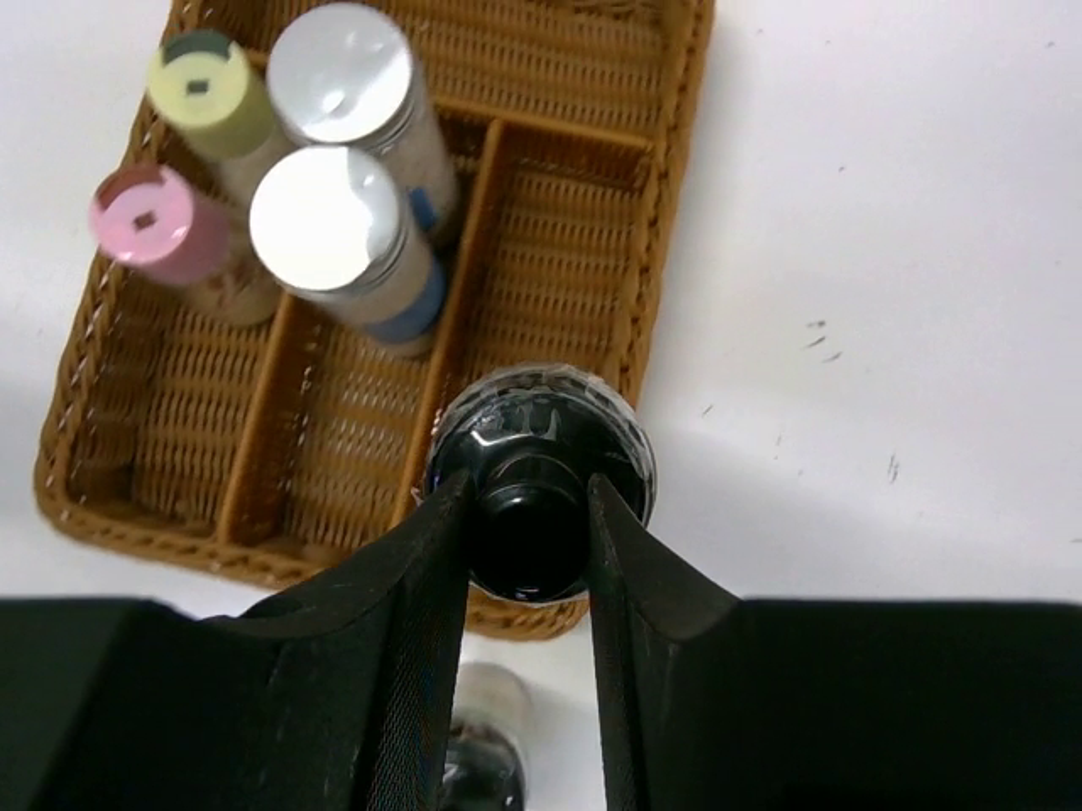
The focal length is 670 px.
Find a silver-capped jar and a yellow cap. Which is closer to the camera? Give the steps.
Silver-capped jar: pixel (335, 235), depth ≈ 24.9 cm
Yellow cap: pixel (205, 88), depth ≈ 29.9 cm
Depths: 24.9 < 29.9
Closer: silver-capped jar
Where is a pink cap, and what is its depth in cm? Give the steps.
Position in the image: (153, 223)
Opposite edges: (138, 269), (184, 181)
Span in the image = sqrt((184 - 138)^2 + (269 - 181)^2) = 99 px
Real span ≈ 4.4 cm
Distance from the camera = focal length * real span / span in the image = 670 * 4.4 / 99 = 29.8 cm
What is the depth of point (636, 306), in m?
0.347
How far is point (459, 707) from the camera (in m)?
0.314
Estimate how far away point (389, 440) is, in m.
0.390
